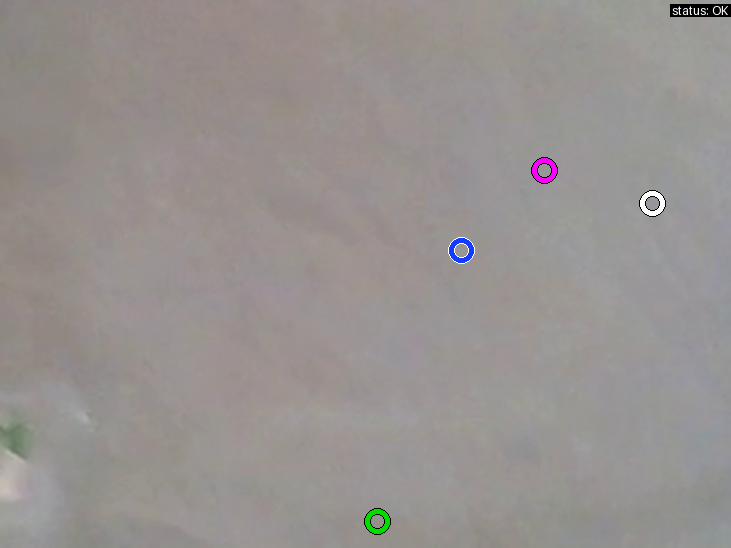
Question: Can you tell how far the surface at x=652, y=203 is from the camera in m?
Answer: 0.445 m

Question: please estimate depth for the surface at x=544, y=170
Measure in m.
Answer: 0.447 m

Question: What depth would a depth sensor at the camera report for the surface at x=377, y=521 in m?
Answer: 0.380 m

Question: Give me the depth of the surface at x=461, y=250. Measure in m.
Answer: 0.428 m

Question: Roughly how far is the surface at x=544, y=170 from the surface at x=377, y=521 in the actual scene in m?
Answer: 0.156 m

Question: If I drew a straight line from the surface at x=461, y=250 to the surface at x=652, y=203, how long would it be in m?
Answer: 0.077 m

